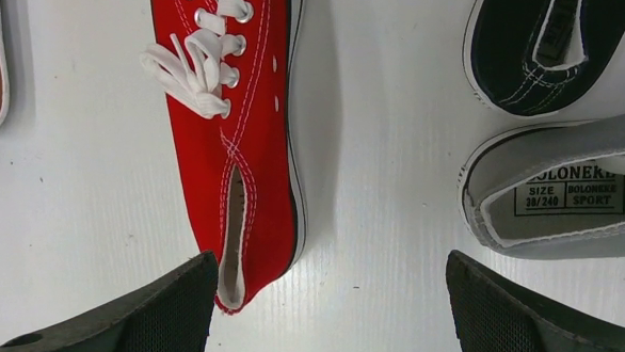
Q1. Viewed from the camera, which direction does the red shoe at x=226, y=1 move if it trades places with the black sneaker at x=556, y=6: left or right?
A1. right

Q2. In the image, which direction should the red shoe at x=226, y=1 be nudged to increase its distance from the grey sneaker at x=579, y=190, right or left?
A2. left

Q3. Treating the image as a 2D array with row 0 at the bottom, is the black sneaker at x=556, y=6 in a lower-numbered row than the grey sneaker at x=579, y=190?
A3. no

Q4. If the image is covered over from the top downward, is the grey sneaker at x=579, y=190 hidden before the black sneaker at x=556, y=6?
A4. no

